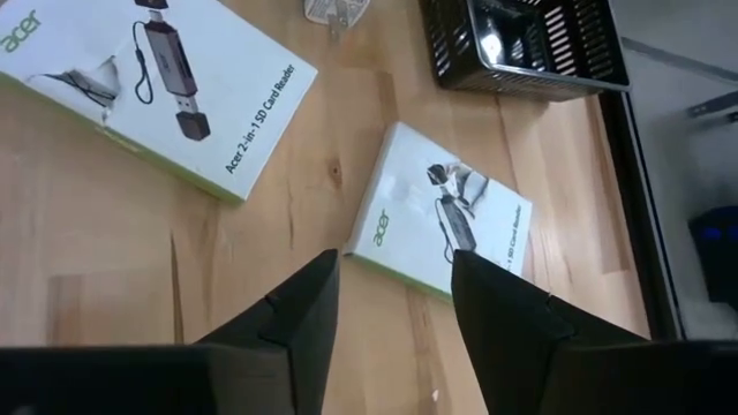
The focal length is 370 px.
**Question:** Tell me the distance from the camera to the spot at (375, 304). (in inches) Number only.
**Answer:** 8.3

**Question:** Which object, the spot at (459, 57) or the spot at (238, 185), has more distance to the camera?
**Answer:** spot at (459, 57)

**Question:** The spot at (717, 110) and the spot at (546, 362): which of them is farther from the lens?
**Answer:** spot at (717, 110)

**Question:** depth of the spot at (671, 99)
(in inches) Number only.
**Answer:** 88.8

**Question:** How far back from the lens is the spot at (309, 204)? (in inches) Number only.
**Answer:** 8.0

